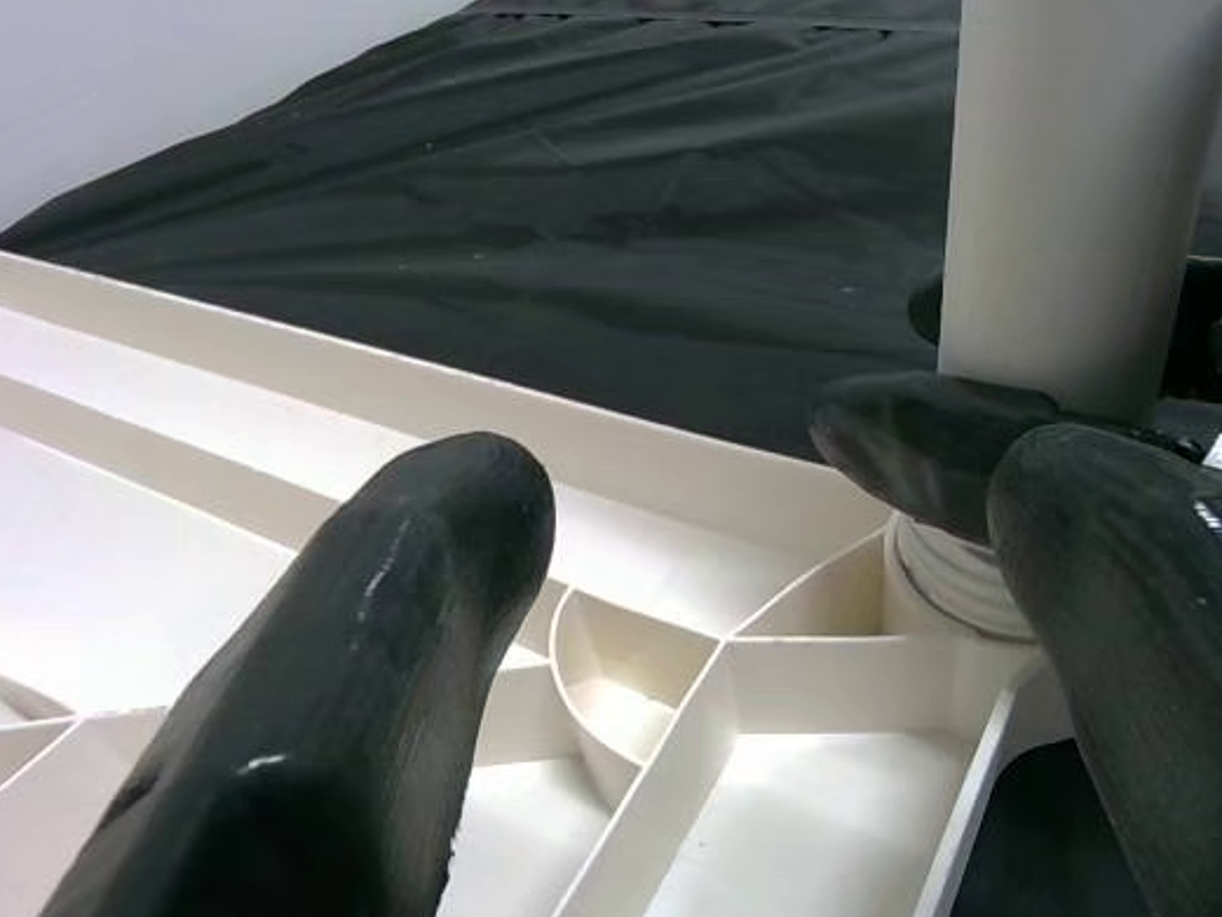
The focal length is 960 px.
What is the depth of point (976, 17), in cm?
12.5
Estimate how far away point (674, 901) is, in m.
0.144
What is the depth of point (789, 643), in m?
0.156
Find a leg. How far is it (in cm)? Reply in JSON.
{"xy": [1091, 123], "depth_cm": 12.2}
